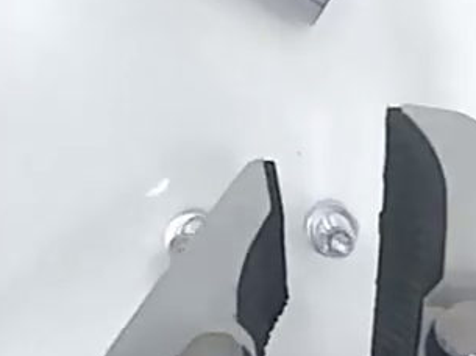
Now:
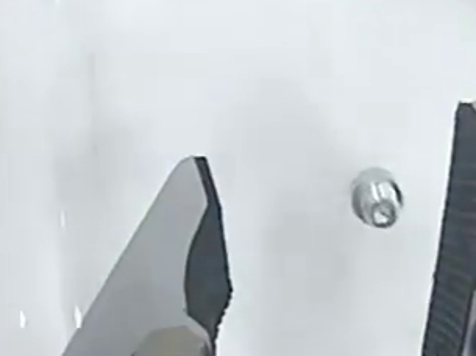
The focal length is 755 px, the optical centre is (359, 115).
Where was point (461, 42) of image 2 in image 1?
[231, 60]
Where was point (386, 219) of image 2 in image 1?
hidden
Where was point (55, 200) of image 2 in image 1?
out of view
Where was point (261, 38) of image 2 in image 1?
[34, 106]
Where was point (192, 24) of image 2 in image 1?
out of view
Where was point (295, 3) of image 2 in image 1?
[59, 65]
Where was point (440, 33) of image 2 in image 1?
[209, 57]
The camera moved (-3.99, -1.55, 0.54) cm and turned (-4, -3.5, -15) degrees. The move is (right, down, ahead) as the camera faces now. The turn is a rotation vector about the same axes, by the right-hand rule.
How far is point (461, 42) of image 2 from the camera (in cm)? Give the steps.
Match in image 1: (231, 60)
Lens distortion: small
Corrected for the turn = (231, 60) rotated by (4, 3.5, 15) degrees = (302, -18)
Parallax in x = 302 - 461 = -159 px
Pixels from centre = 302 - 359 = -57 px
Depth = (focal length * move right - pixels from centre * move ahead) / parallax = (755 * (-3.99) - (-57) * 0.54) / (-159) = (-3012.45 - (-30.78)) / (-159) = -2981.67 / (-159) = 18.8 cm
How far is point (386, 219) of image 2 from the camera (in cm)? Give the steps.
Match in image 1: hidden, so can't triangulate
Estimated depth ~ 19.3 cm
